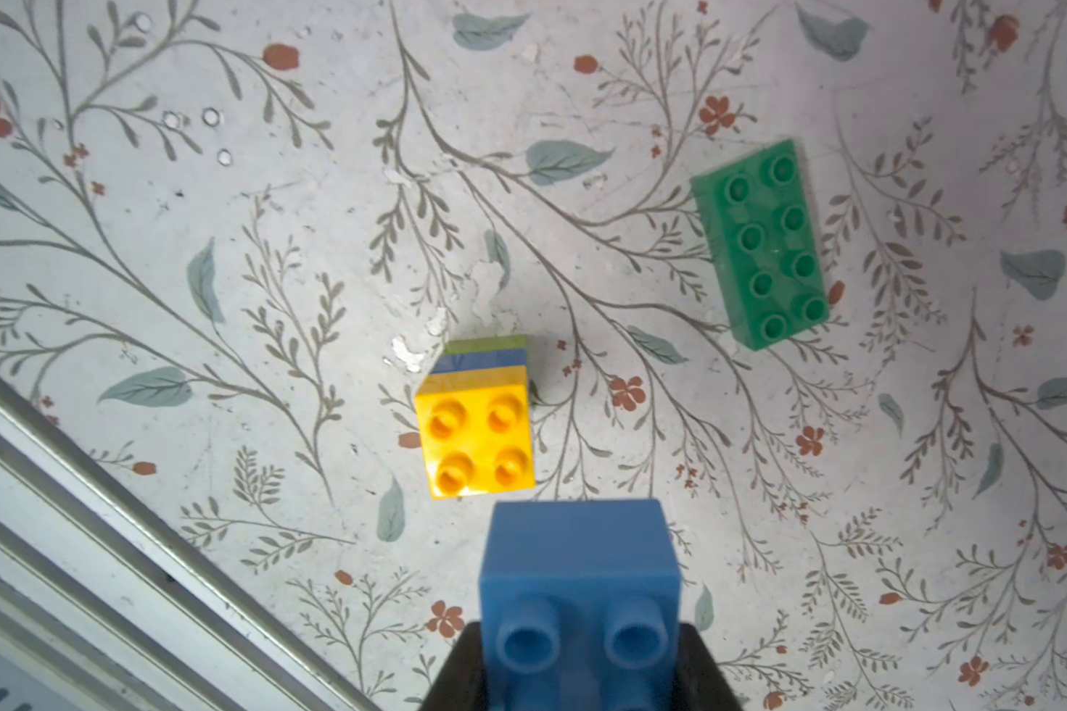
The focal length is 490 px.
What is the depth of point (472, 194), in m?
0.179
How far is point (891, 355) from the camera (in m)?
0.214
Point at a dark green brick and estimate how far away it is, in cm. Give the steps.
Pixel: (751, 202)
Edge pixels: (741, 159), (791, 335)
Apparent size = sqrt((791 - 741)^2 + (335 - 159)^2) = 183 px
Real size ≈ 6.3 cm
Depth = focal length * real size / apparent size = 490 * 6.3 / 183 = 16.9 cm
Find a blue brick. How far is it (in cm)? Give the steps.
Pixel: (582, 574)
Edge pixels: (484, 659), (674, 659)
Apparent size = 674 - 484 = 190 px
Real size ≈ 2.9 cm
Depth = focal length * real size / apparent size = 490 * 2.9 / 190 = 7.5 cm
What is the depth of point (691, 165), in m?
0.184
